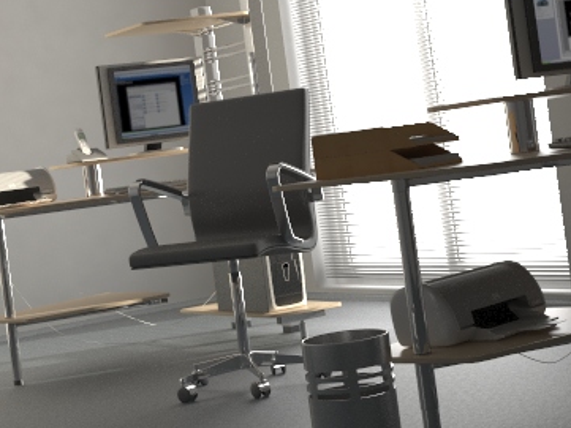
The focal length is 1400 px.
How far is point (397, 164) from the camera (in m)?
3.600
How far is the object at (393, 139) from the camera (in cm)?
363.1
